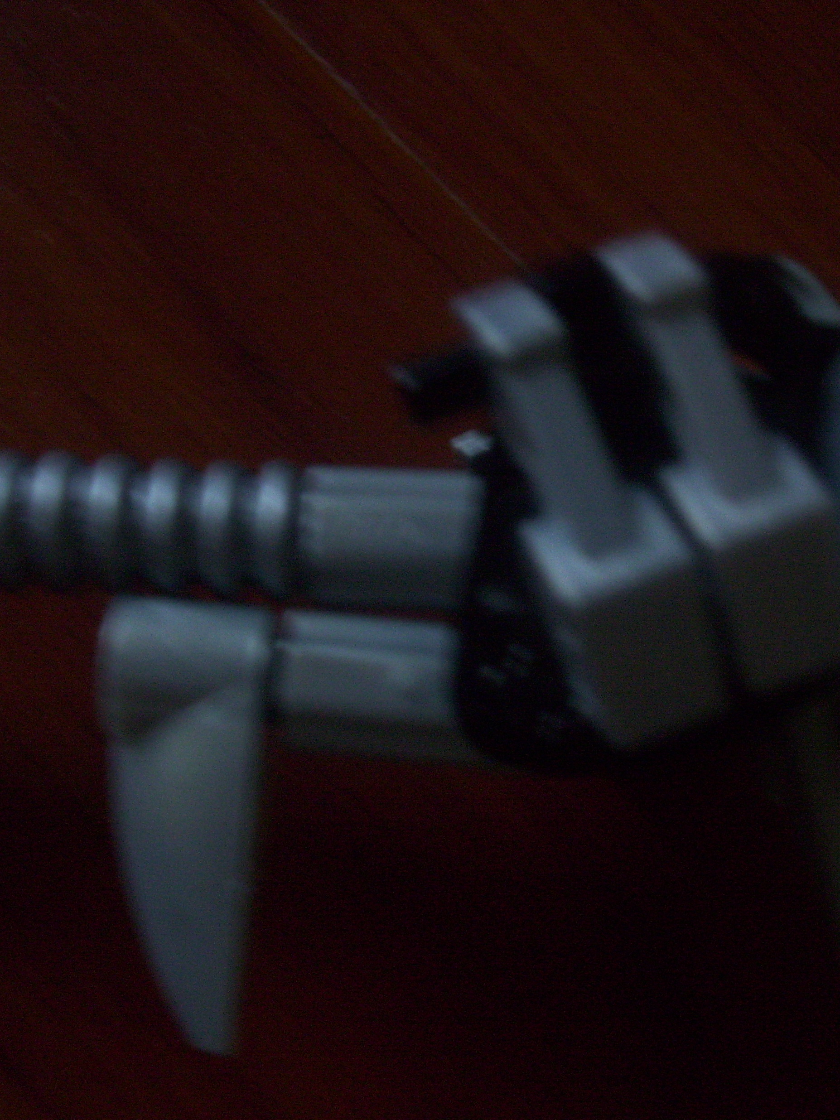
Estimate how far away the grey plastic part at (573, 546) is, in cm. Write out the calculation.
Edge pixels: (520, 284), (661, 738)
True span ≈ 2.4 cm
Apparent span = √((661 - 520)² + (738 - 284)²) = 475 px
Focal length ≈ 1470 px
Depth = focal length × true span / apparent span = 1470 × 2.4 / 475 = 7.4 cm
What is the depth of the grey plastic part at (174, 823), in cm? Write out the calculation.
Edge pixels: (234, 605), (197, 1048)
True span ≈ 2.2 cm
Apparent span = √((234 - 197)² + (1048 - 605)²) = 445 px
Depth = focal length × true span / apparent span = 1470 × 2.2 / 445 = 7.3 cm
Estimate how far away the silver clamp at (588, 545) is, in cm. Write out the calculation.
Edge pixels: (515, 285), (664, 738)
True span ≈ 2.4 cm
Apparent span = √((664 - 515)² + (738 - 285)²) = 477 px
Depth = focal length × true span / apparent span = 1470 × 2.4 / 477 = 7.4 cm
